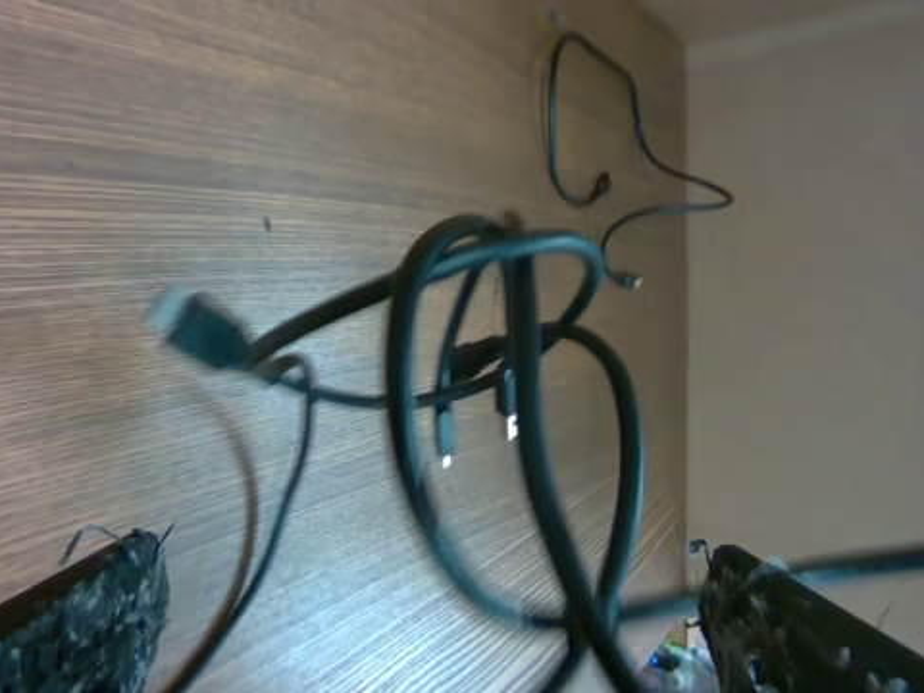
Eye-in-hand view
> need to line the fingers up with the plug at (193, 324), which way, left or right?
From what I can see, left.
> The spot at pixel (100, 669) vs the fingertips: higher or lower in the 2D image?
In the 2D image, the spot at pixel (100, 669) appears lower than the fingertips.
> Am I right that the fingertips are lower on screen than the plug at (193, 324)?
Yes.
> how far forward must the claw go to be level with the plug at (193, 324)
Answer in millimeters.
194 mm or so.
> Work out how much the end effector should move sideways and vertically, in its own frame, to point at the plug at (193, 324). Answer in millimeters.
You'd move 116 mm left and 45 mm down.
